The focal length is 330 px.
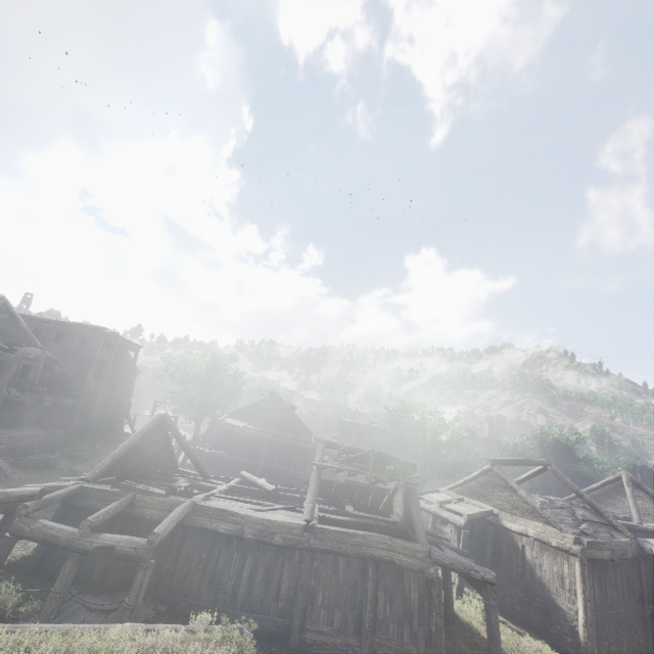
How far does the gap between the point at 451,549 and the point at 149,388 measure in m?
76.2

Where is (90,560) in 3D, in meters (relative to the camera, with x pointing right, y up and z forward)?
(-8.60, -8.49, 11.89)

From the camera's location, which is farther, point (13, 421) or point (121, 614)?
point (13, 421)

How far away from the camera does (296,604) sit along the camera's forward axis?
11375mm

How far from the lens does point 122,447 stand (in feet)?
50.3

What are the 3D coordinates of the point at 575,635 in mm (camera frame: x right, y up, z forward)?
(11141, -13794, 14641)

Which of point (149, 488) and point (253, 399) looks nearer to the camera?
point (149, 488)

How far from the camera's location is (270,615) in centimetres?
1136

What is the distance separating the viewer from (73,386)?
93.7ft

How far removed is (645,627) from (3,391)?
122 feet

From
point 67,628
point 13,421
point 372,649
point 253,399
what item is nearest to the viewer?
point 67,628

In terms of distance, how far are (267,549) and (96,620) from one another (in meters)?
5.29

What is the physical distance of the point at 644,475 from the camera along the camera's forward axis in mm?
37562

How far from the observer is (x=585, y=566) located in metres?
15.1

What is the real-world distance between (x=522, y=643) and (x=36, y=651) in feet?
61.6

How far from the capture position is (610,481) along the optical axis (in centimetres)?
2598

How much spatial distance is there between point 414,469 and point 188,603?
36.8ft

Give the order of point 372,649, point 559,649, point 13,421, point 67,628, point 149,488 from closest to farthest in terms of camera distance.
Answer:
1. point 67,628
2. point 372,649
3. point 149,488
4. point 559,649
5. point 13,421

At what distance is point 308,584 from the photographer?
11695 millimetres

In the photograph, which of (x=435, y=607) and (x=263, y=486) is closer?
(x=435, y=607)

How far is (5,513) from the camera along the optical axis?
12477 mm

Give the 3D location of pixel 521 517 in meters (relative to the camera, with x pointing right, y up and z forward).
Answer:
(10.88, -10.65, 18.28)

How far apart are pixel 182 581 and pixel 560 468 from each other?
39.4 meters
